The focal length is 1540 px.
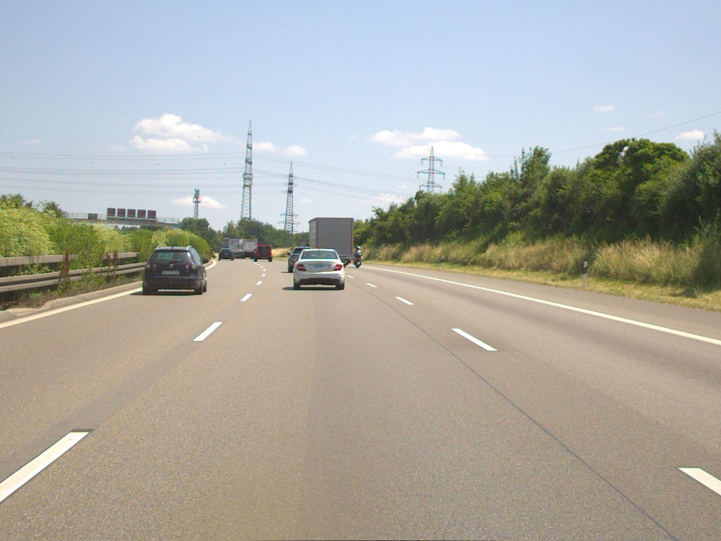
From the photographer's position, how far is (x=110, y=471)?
10462 mm

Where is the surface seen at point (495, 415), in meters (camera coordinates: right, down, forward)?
(1.23, 1.31, 14.04)

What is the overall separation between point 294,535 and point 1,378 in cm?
989

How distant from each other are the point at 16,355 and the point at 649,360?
8578 mm

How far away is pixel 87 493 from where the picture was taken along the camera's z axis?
9.47 metres

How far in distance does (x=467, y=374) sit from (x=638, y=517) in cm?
962

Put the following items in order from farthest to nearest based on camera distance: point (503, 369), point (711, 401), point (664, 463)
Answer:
point (503, 369) > point (711, 401) > point (664, 463)

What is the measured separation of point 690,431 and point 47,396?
6.44m

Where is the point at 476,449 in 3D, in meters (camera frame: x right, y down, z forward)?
(0.88, 1.35, 11.72)

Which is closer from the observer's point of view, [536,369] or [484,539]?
[484,539]

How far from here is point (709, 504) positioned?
9.30 m

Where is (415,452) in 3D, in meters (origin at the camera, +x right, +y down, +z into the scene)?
(0.41, 1.34, 11.44)

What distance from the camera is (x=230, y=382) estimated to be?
1698cm

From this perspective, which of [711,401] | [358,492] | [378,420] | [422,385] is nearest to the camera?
[358,492]

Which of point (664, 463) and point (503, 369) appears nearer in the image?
point (664, 463)

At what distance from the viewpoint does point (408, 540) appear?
806 centimetres

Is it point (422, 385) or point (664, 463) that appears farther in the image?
point (422, 385)

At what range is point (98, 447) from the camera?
38.2 feet

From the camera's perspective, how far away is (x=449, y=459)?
36.2 feet

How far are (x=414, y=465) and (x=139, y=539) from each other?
10.3 feet

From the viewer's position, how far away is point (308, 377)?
1795cm

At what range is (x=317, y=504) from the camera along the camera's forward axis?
9270mm

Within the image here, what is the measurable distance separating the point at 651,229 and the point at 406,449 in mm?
64640
